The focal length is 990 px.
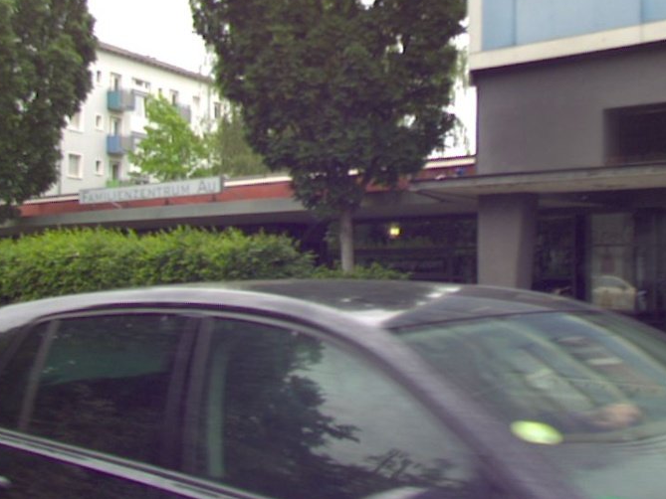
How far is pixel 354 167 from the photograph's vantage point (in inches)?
713

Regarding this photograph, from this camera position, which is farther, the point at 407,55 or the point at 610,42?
the point at 407,55

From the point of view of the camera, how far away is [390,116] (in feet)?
63.8

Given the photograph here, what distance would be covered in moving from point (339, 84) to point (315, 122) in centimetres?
270

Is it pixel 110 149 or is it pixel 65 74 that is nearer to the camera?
pixel 65 74

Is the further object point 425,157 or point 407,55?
point 425,157

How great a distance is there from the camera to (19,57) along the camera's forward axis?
2736 centimetres

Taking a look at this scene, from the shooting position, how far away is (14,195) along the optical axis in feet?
90.7

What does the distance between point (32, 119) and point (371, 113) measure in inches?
482

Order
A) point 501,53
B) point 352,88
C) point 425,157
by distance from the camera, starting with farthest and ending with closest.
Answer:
1. point 425,157
2. point 352,88
3. point 501,53

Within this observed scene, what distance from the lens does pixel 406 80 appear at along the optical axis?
61.5 ft

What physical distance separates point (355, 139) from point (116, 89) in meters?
49.1

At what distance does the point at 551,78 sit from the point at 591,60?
0.74 metres

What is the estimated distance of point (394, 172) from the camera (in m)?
18.9

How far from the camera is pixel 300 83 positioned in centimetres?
1756

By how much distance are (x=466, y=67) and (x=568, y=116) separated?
6.33 feet

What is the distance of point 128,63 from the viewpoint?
64435mm

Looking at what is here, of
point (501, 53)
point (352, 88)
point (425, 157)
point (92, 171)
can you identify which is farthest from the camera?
point (92, 171)

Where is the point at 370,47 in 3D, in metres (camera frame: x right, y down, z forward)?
(0.67, -3.50, 17.64)

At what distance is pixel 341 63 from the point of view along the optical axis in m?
19.4

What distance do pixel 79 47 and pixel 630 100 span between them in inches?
776

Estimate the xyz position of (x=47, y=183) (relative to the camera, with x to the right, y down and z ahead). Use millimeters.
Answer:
(-8216, -1859, 28594)

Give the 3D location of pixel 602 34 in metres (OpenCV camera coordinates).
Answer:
(3.96, -3.08, 14.55)
